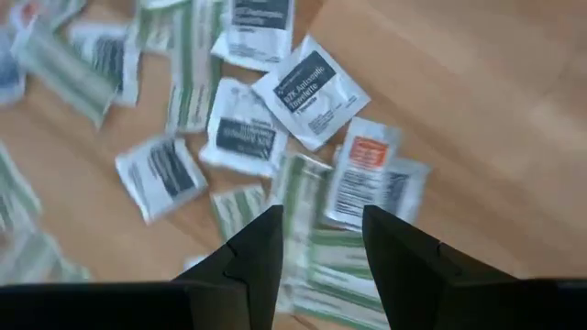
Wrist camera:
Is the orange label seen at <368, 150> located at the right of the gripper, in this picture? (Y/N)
Y.
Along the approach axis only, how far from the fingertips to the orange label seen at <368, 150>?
7.4 centimetres.
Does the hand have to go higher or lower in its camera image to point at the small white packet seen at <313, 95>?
Up.
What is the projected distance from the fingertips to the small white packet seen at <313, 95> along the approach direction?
9.1 centimetres.
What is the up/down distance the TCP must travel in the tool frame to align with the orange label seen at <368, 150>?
0.1 centimetres up.
